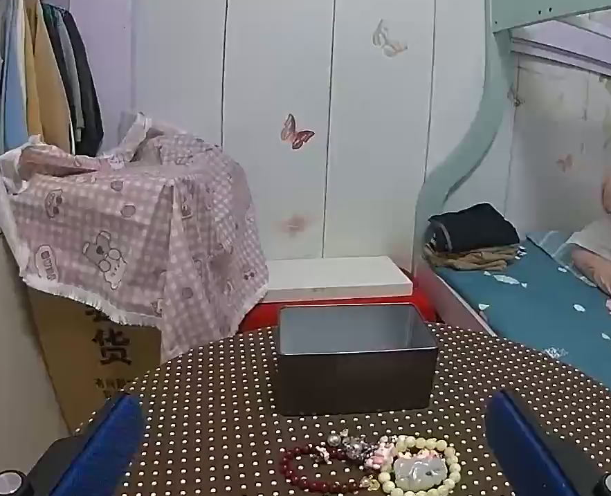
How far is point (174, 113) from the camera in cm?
150.2

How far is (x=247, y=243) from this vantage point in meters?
1.424

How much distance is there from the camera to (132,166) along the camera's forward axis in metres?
1.220

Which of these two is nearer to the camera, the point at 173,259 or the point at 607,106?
the point at 173,259

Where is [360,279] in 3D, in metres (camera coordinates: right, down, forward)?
(0.195, 0.113, 1.519)

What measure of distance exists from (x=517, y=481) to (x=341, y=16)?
1669 millimetres

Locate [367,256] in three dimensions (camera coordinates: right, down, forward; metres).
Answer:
(0.254, 0.036, 1.739)

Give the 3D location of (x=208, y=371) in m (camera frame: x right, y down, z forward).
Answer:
(-0.105, 0.132, 0.439)

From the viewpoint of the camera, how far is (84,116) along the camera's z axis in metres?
1.246

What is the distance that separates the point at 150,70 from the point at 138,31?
17.1cm

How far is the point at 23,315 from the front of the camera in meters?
0.889

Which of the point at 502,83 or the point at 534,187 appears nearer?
the point at 502,83

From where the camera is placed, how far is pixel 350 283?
1489mm

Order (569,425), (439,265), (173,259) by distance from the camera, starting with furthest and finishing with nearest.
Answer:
(439,265) → (173,259) → (569,425)

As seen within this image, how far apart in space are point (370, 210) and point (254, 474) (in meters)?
1.478

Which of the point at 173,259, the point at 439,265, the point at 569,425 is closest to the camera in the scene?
the point at 569,425

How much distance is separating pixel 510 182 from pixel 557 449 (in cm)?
188.2

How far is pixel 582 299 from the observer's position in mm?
1255

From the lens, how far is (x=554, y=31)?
1.477 meters

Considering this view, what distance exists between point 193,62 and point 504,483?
1.576 m

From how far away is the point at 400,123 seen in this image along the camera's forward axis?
161.2 centimetres

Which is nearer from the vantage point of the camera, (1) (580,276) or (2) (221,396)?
(2) (221,396)

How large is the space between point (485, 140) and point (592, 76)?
28.73 inches
